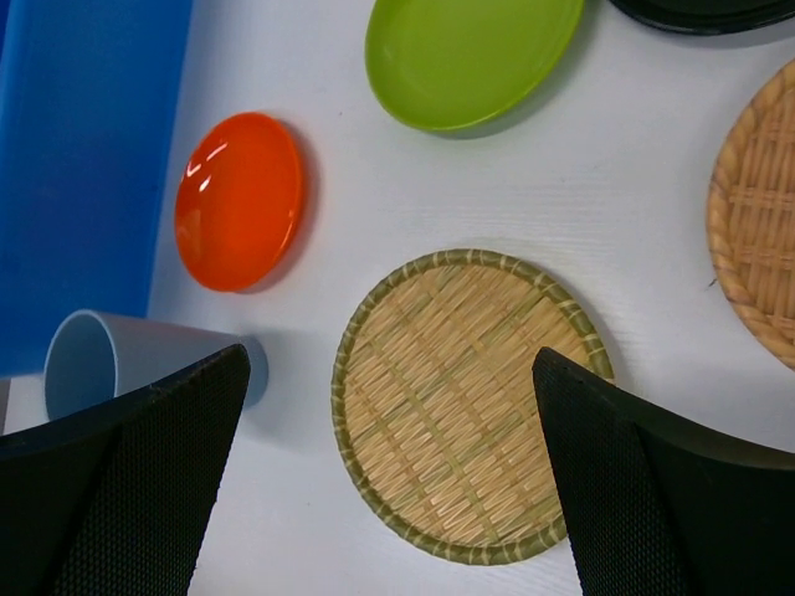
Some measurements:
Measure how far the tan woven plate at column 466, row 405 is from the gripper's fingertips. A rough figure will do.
15 cm.
